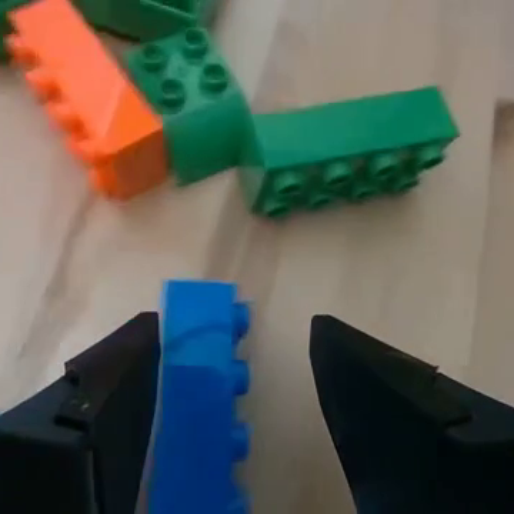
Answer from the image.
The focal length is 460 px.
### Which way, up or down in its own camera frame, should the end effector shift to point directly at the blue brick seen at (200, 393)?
down

